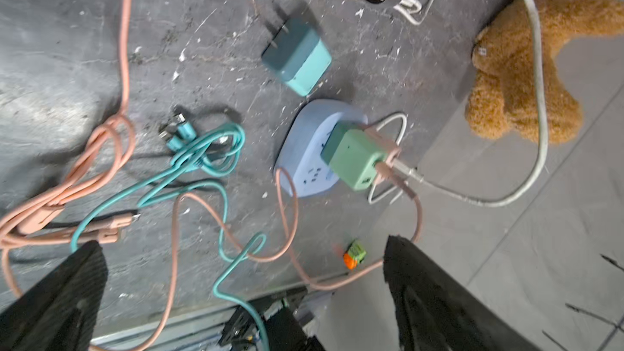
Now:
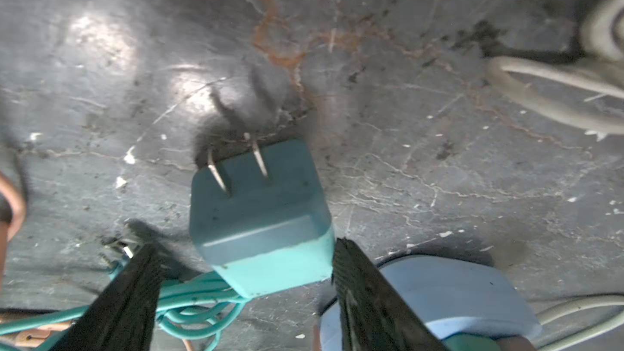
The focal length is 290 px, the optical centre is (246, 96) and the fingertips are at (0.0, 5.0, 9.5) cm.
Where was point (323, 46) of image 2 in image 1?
out of view
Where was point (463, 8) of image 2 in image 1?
out of view
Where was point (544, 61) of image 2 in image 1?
out of view
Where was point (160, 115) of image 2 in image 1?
[198, 26]
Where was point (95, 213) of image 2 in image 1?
[159, 103]
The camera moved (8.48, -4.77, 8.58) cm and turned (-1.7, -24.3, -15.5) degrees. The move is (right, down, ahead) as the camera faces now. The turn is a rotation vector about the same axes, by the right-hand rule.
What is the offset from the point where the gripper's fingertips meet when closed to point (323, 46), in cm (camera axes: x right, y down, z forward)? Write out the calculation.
Match in image 1: out of view, so can't triangulate
Estimated depth ≈ 8.1 cm
Right of the camera = (x - centre x) × depth / focal length = (323 - 246) × 8.1 / 290 = 2.2 cm
Down from the camera = (y - centre y) × depth / focal length = (46 - 96) × 8.1 / 290 = -1.4 cm
From the fingertips = (right, down, depth) - fingertips = (2.2, -1.4, 8.1) - (0.0, 5.0, 9.5) = (2.2, -6.4, -1.4) cm
If I closed now, would that point be between the fingertips? no
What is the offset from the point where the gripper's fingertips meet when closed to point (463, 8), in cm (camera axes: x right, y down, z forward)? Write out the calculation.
Match in image 1: out of view, so can't triangulate
Estimated depth ≈ 7.8 cm
Right of the camera ≈ 5.9 cm
Down from the camera ≈ -2.2 cm
From the fingertips = (right, down, depth) - fingertips = (5.9, -2.2, 7.8) - (0.0, 5.0, 9.5) = (5.9, -7.2, -1.7) cm
If I closed now, would that point be between the fingertips? no
